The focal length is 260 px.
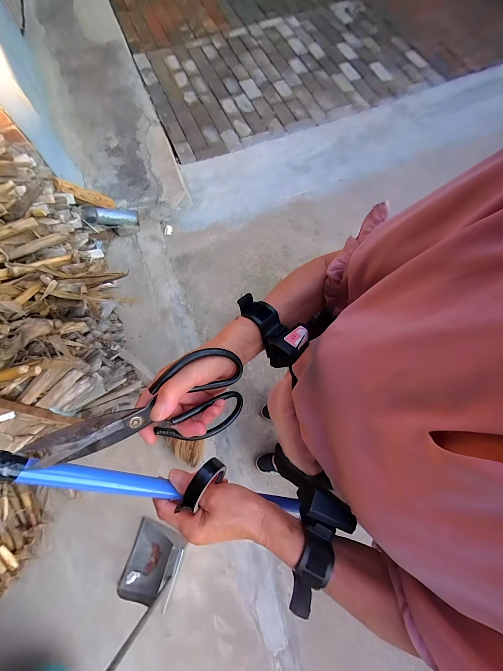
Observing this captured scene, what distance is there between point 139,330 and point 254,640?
139.4 centimetres

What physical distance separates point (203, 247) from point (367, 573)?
160.7cm

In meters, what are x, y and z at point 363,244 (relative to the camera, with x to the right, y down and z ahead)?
(0.130, -0.106, 0.299)

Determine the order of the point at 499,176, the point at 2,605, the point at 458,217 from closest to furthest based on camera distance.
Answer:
the point at 499,176 < the point at 458,217 < the point at 2,605

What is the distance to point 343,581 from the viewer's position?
0.876ft

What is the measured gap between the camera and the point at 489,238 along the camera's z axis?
0.170 meters

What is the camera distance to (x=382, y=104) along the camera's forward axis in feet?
6.741

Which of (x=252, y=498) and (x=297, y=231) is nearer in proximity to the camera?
(x=252, y=498)

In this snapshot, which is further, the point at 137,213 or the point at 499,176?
the point at 137,213

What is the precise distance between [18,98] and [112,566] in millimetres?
2123

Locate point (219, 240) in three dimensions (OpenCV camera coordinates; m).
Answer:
(-0.201, -0.595, 1.613)

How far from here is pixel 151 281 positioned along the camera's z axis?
1.543m

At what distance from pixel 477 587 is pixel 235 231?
171.4 centimetres

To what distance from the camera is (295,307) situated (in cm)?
34.5

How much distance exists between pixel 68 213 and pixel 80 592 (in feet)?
4.872

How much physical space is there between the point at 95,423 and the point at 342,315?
0.280 meters

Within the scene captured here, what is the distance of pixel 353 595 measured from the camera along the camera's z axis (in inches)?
10.45

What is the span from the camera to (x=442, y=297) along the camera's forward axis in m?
0.193

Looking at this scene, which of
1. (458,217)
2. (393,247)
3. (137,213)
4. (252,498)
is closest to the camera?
(458,217)

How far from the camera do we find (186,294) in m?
1.501

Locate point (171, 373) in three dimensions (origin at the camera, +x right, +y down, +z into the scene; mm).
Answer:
(-77, 37, 248)

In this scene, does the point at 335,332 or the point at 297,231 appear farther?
the point at 297,231

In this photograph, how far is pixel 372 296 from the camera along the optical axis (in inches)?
10.49
